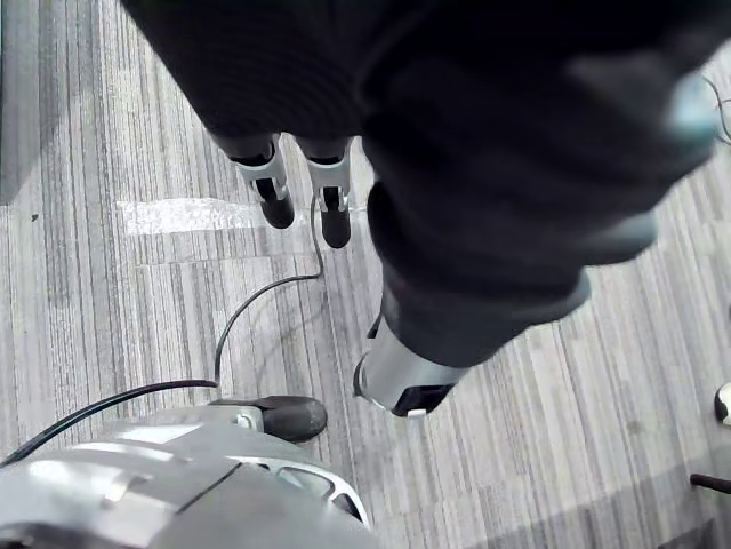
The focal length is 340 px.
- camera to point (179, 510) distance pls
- Looks like 137 mm.
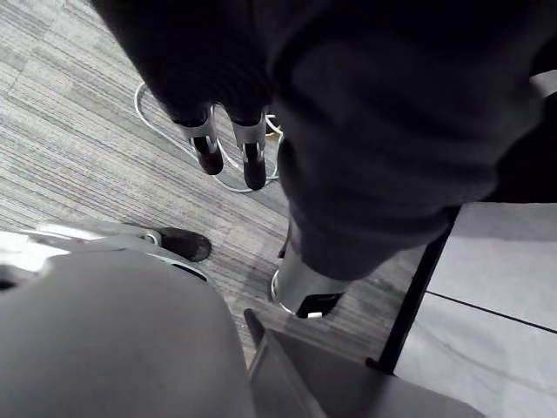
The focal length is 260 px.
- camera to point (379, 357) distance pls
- Looks like 777 mm.
